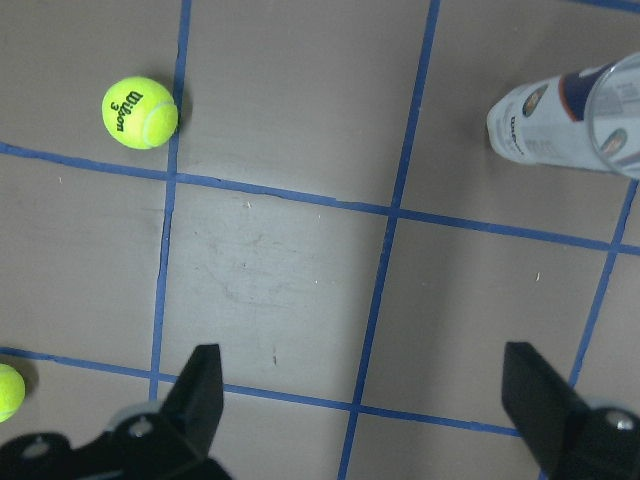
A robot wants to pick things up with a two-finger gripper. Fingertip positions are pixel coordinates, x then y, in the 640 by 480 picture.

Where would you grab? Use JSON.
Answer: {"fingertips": [[143, 66], [143, 158]]}

